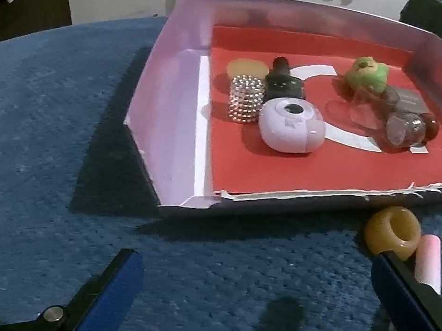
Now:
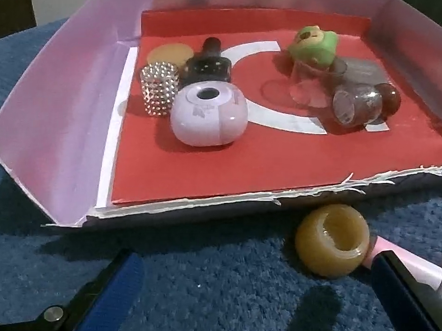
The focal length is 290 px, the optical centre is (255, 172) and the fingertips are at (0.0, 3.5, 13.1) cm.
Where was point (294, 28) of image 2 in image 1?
[347, 55]
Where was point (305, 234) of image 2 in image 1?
[373, 228]
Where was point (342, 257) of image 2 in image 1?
[403, 247]
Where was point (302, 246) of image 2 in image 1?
[370, 237]
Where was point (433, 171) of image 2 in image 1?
out of view
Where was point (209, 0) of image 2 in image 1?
[272, 21]
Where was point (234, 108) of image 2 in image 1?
[316, 123]
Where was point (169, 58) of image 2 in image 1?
[252, 73]
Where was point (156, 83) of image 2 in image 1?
[246, 93]
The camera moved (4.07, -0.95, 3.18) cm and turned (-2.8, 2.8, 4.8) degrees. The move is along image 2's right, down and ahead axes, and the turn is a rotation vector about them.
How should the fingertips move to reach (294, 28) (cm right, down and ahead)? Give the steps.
Match in image 1: (347, 55)
Lens distortion: too large to triangulate
Estimated depth ≈ 28.1 cm
Right of the camera ≈ 4.2 cm
Down from the camera ≈ -15.4 cm
From the fingertips = (right, down, depth) − fingertips = (4.2, -15.4, 28.1) − (0.0, 3.5, 13.1) = (4.2, -18.9, 15.0) cm
Would closing now pinch that exact spot? no
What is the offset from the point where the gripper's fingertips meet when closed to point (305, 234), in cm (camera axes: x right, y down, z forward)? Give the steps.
Match in image 1: (373, 228)
Lens distortion: too large to triangulate
Estimated depth ≈ 12.9 cm
Right of the camera = (x − centre x) × depth ÷ focal length = (305 − 255) × 12.9 ÷ 290 = 2.2 cm
Down from the camera = (y − centre y) × depth ÷ focal length = (234 − 172) × 12.9 ÷ 290 = 2.8 cm
From the fingertips = (right, down, depth) − fingertips = (2.2, 2.8, 12.9) − (0.0, 3.5, 13.1) = (2.2, -0.7, -0.2) cm
Would closing now pinch that exact spot? maybe
